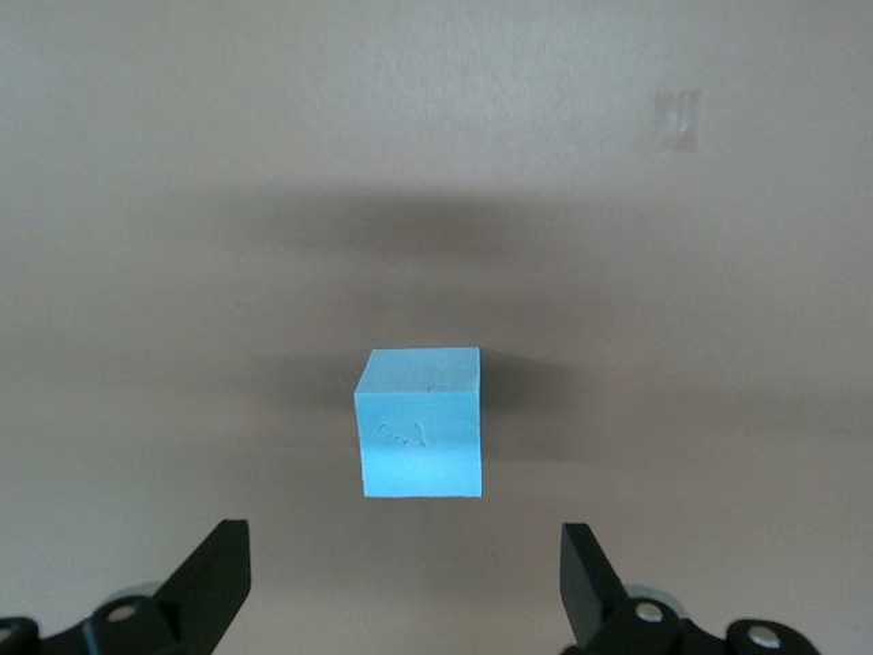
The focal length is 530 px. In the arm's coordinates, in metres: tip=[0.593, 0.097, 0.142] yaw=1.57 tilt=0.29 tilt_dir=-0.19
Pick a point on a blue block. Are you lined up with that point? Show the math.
Blue block: at (423, 423)
Where the gripper would land: (427, 404)
Offset right in the picture ≈ -0.002 m
Offset up in the picture ≈ -0.009 m
Picture right, in the arm's axes = (cos(yaw), sin(yaw)) = (cos(1.57), sin(1.57)) = (0.001, 1.000)
Picture up, in the arm's axes = (-sin(yaw), cos(yaw)) = (-1.000, 0.001)
Move = offset right × picture right + offset up × picture up = -0.002 × (0.001, 1.000) + (-0.009) × (-1.000, 0.001) = (0.009, -0.002) m
New position = tip + move = (0.593, 0.097) + (0.009, -0.002) = (0.602, 0.095) m
Distance to move = √(0.009² + (-0.002)²) = 0.009 m
Lined up (within 0.02 m)? 0.009 < 0.02, so yes
